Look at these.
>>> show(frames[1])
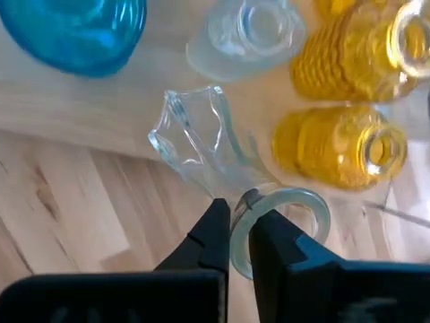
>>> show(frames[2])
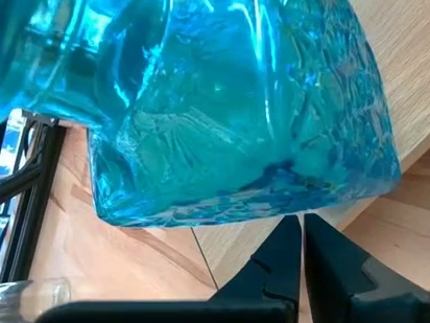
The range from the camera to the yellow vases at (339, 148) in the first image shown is 0.194 meters.
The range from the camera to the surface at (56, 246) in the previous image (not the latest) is 0.269 meters.
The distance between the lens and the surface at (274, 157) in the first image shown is 0.266 meters.
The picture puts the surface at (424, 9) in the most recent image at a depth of 0.128 meters.
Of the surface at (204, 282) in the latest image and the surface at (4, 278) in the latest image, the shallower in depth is the surface at (204, 282) in the latest image.
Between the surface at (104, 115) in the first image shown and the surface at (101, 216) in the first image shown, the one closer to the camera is the surface at (104, 115) in the first image shown.
